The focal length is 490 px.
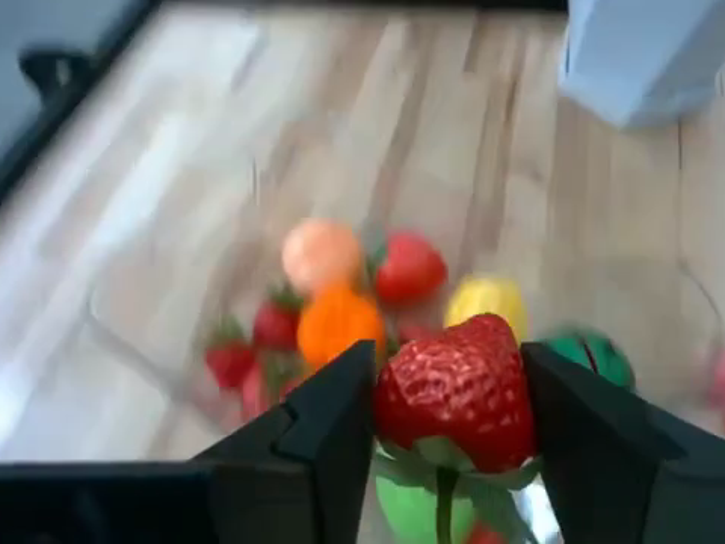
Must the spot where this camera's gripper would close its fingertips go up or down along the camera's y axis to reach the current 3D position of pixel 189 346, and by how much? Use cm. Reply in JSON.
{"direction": "down", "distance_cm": 3.1}

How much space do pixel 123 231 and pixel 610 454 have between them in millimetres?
415

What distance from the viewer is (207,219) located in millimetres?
399

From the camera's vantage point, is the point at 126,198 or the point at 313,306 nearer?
the point at 313,306

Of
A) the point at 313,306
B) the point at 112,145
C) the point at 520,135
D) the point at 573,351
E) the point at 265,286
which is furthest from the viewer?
the point at 112,145

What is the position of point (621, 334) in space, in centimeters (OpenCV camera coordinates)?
(16.1, 3.9, 29.1)

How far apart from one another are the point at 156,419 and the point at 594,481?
0.307 m

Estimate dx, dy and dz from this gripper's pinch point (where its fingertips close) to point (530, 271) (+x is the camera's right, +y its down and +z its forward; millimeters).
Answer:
(95, -21, 217)

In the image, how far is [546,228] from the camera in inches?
13.38

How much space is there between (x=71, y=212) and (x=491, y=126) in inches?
14.09

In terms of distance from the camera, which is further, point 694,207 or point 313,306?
point 694,207

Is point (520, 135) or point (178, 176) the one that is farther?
point (178, 176)

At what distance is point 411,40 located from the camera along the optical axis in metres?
0.475

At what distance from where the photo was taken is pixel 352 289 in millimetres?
305

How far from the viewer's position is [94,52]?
51.3cm

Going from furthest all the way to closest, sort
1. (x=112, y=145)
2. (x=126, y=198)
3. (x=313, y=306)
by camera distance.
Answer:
(x=112, y=145), (x=126, y=198), (x=313, y=306)

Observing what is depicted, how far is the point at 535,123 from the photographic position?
15.46 inches

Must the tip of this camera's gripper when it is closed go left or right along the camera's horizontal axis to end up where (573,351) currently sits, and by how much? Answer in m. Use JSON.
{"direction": "right", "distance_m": 0.083}

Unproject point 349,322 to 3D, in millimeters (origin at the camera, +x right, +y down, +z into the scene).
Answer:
(-7, 29, 285)

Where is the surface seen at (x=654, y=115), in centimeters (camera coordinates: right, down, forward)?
(22.9, -12.2, 36.3)

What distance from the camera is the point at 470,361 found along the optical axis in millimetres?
89

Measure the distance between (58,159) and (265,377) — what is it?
0.330 meters

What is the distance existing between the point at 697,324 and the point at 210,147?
40.0cm

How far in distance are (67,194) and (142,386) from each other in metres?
0.209

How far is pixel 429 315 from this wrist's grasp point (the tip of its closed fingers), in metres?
0.212

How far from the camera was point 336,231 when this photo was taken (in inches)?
12.39

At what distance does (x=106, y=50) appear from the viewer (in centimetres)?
52.2
